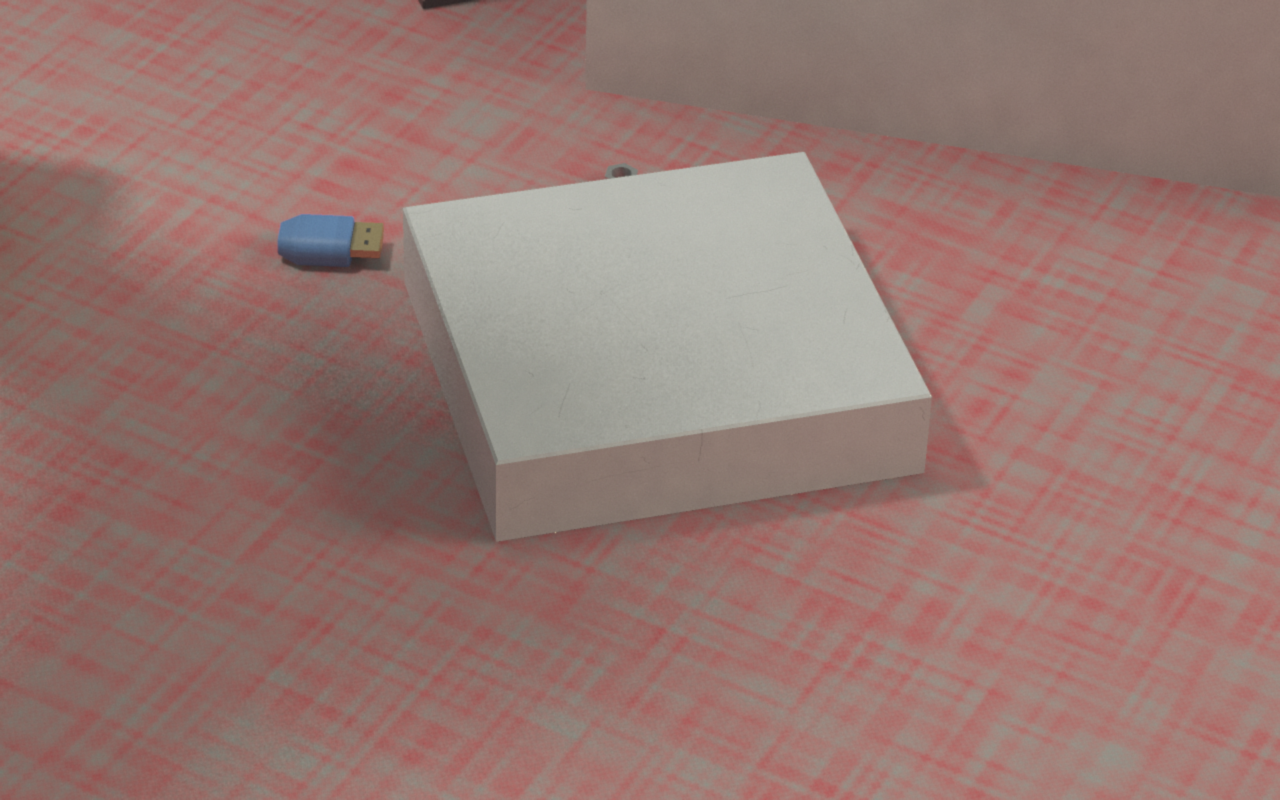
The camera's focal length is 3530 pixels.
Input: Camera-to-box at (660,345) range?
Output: 99.5cm
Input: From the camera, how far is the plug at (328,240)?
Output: 106.1cm
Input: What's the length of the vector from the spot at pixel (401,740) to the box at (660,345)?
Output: 14.8cm
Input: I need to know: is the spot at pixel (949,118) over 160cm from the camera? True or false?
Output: False
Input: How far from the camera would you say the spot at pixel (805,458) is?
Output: 98.3cm
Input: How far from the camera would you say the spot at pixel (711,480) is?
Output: 97.9cm
